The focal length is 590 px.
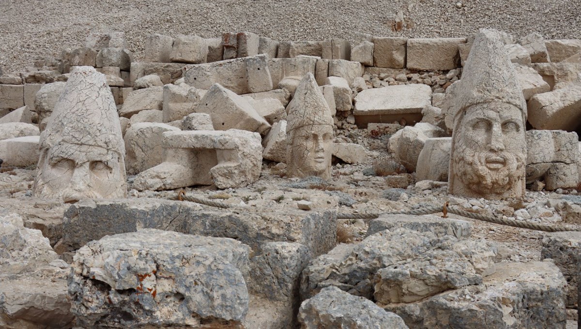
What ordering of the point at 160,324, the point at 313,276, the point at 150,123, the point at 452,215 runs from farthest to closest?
the point at 150,123, the point at 452,215, the point at 313,276, the point at 160,324

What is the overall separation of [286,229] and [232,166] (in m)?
4.53

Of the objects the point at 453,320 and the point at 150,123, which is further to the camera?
the point at 150,123

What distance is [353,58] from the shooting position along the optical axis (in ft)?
49.0

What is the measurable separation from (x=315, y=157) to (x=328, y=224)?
463 centimetres

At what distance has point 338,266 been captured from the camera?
10.1ft

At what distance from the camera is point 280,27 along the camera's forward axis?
1833cm

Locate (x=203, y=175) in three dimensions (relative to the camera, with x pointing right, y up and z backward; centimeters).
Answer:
(-127, -17, -855)

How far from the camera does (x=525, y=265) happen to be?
318 centimetres

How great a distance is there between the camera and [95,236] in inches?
165

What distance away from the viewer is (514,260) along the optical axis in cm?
423

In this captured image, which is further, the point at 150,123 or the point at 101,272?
the point at 150,123

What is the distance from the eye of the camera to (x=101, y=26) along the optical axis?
2197 cm

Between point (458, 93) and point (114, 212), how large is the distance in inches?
191

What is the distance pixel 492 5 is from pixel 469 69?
12.1m

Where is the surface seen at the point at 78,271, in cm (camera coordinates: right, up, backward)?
(-91, -46, -254)

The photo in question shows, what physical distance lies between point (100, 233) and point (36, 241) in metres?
0.51

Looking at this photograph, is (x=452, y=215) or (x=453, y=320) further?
(x=452, y=215)

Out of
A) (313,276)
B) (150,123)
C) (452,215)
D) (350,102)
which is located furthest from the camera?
(350,102)

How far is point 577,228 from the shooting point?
5148 mm

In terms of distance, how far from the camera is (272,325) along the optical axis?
289 cm

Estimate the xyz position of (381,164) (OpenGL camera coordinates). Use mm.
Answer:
(1489, 4, -9664)

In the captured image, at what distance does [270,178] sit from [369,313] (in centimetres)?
646
